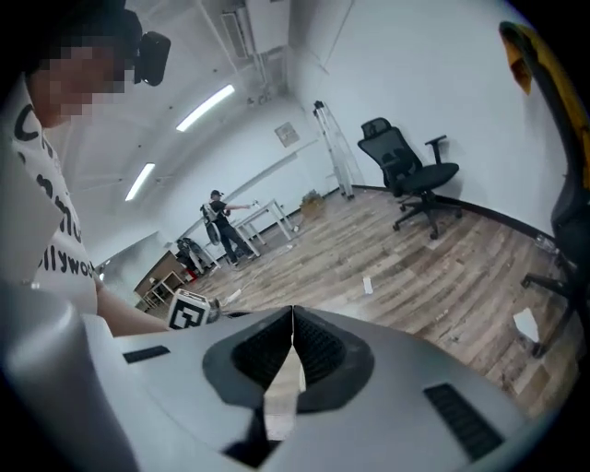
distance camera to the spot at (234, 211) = 12.2 feet
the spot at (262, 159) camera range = 10.7 feet
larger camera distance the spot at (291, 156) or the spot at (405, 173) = the spot at (291, 156)
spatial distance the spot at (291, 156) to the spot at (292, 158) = 0.2 feet
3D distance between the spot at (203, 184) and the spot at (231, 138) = 4.8 feet
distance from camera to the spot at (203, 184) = 10.9 feet
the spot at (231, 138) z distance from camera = 9.8 feet
